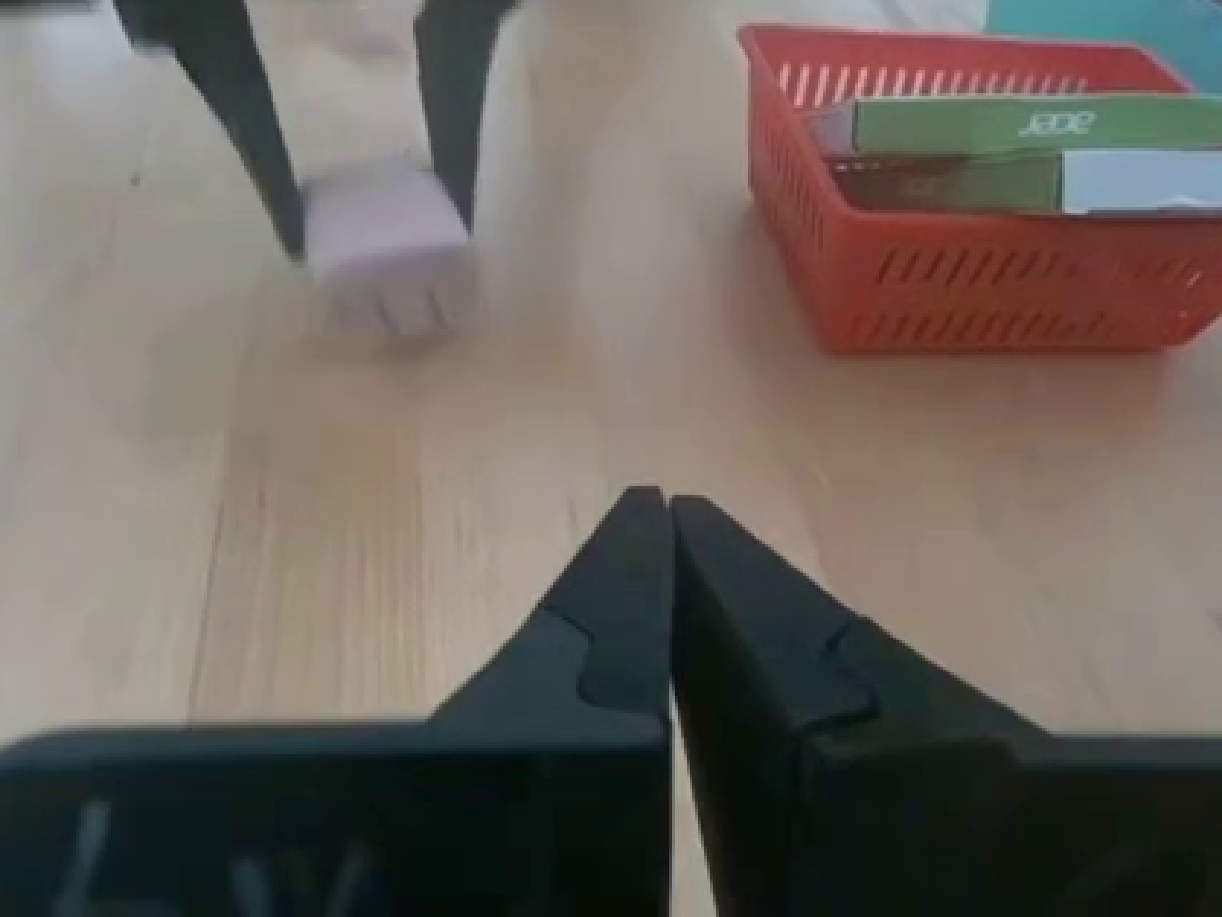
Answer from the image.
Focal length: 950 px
Would the small white plastic charger block make it through a 29 mm-wide passage? Answer: No.
Quick one: depth of the pale wooden table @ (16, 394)? Answer: Roughly 234 mm.
Distance of the red slotted plastic basket from the lens? Answer: Roughly 254 mm.
